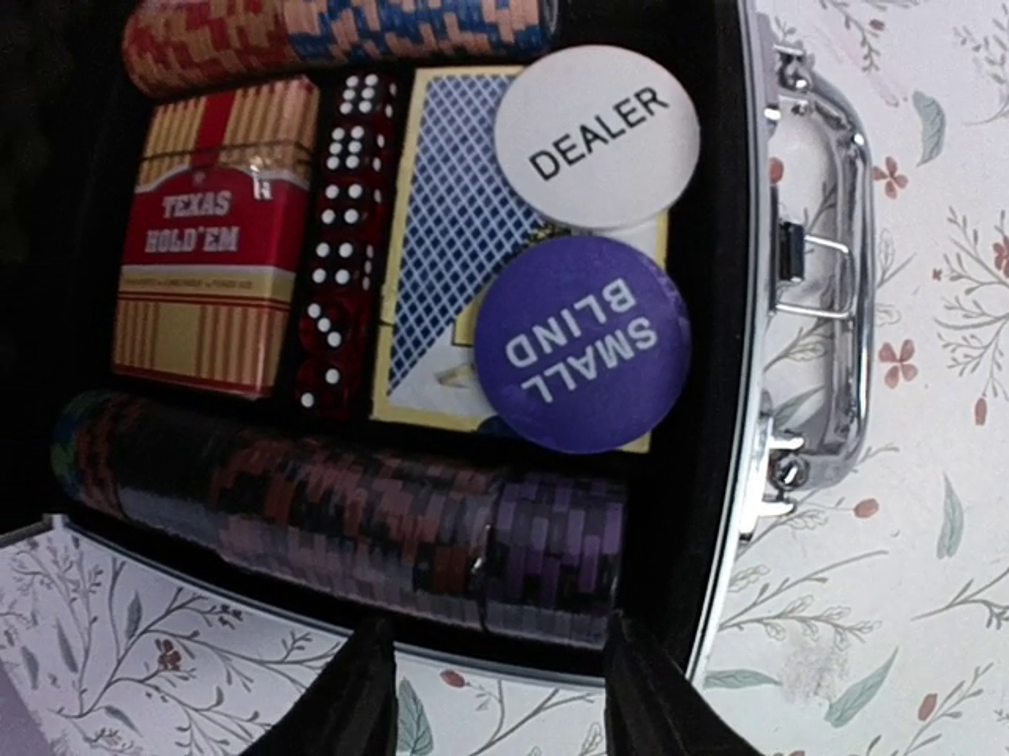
Question: Is the purple chip narrow enough for the robot's fingers, which open to 70 mm?
A. Yes B. No
Answer: A. Yes

Question: Does the white DEALER disc need to move down or up in the image so that it reaches the purple chip?
A. up B. down
Answer: B. down

